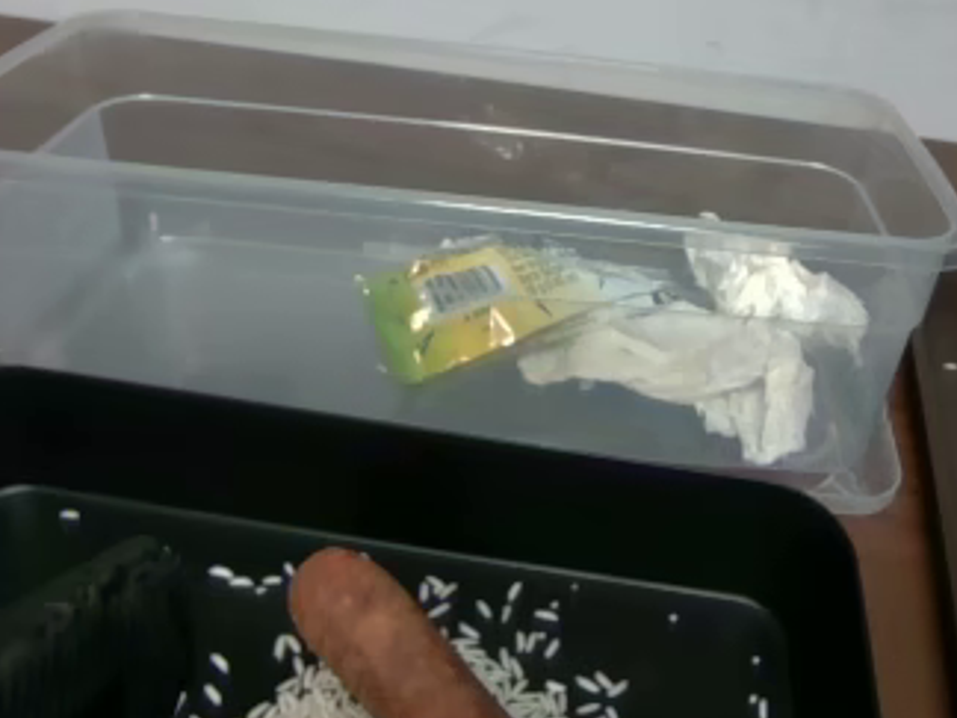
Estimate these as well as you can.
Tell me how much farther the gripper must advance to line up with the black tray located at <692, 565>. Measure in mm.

146 millimetres or so.

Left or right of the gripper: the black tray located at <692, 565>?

It's right for the black tray located at <692, 565>.

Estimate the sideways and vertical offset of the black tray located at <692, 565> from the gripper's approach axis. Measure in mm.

Shift 23 millimetres to the right and 142 millimetres down.

